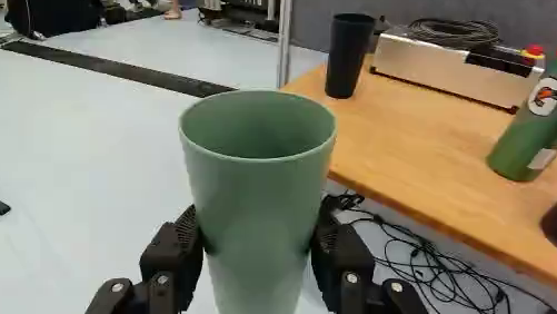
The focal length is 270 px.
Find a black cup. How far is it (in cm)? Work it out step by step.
Position in the image: (347, 57)
Endpoints: (330, 52), (364, 58)
Size in the image = sqrt((364 - 330)^2 + (58 - 52)^2) = 35 px
True size ≈ 7.3 cm
Depth = focal length * true size / size in the image = 270 * 7.3 / 35 = 56.3 cm
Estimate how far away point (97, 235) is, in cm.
113.4
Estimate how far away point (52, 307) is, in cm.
90.6
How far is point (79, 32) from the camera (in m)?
3.462
